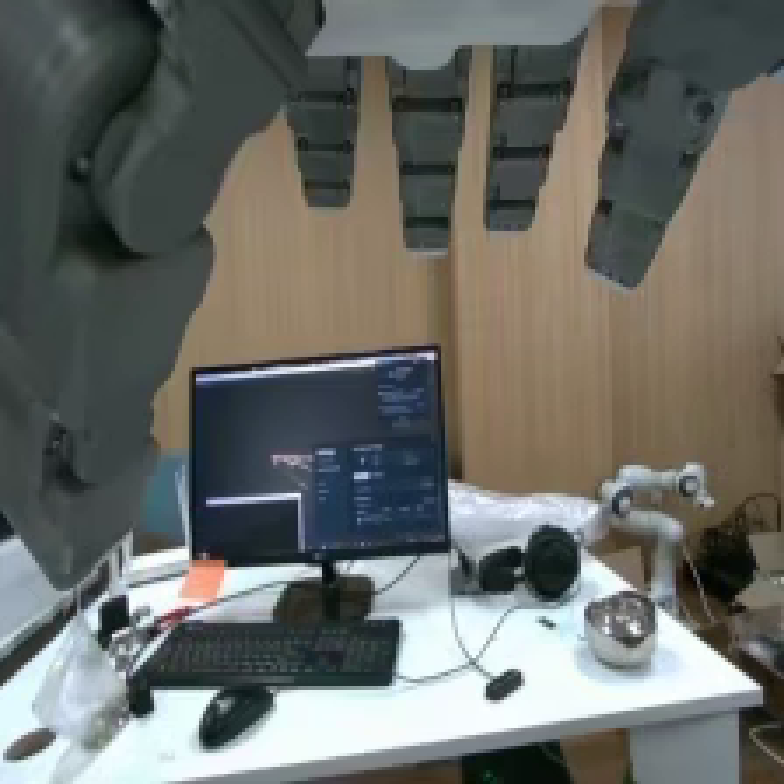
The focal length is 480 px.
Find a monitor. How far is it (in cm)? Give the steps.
Location: (320, 460)
Opposite edges: (195, 467), (446, 449)
Apparent span = sqrt((446 - 195)^2 + (467 - 449)^2) = 252 px
Physical span ≈ 53.9 cm
Depth = focal length * physical span / apparent span = 480 * 53.9 / 252 = 102.7 cm
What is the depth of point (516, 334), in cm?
254.9
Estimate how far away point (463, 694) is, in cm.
72.8
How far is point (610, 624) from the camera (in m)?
0.789
